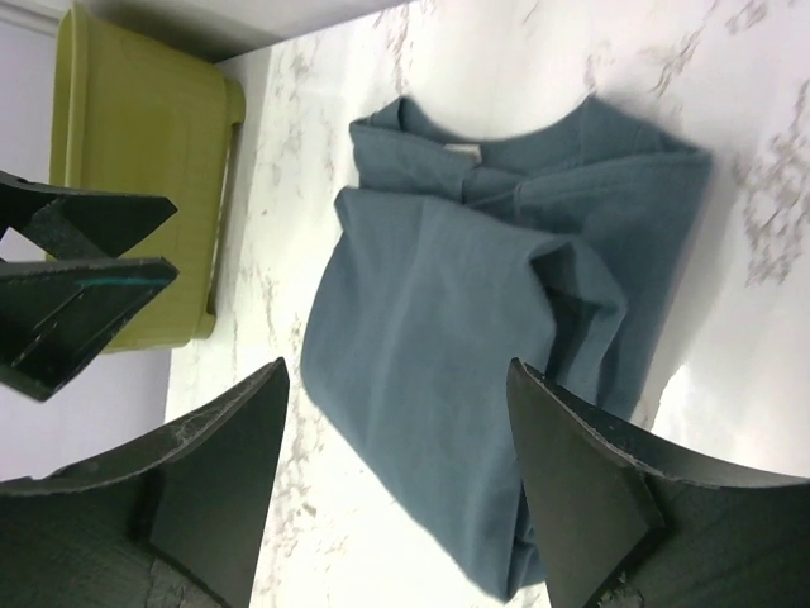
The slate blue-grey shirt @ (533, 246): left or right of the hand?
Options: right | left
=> right
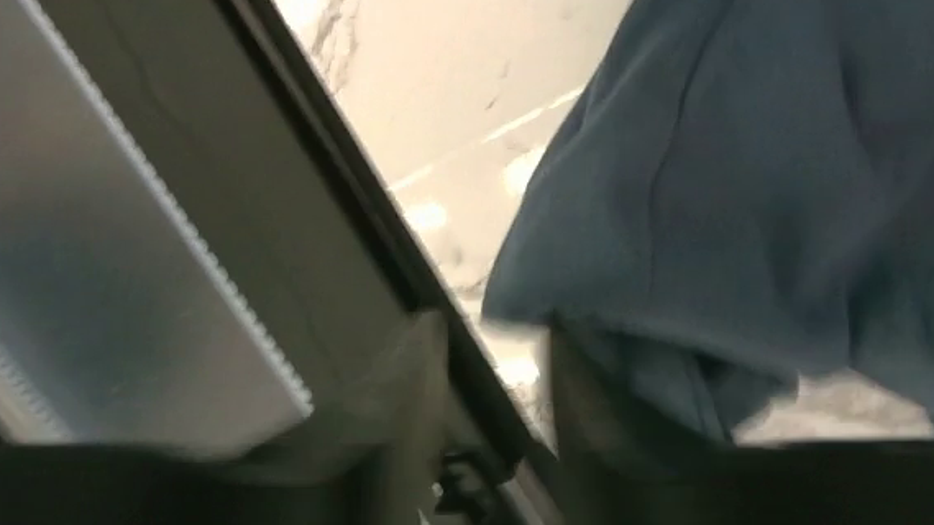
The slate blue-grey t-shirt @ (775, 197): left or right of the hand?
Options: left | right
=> right
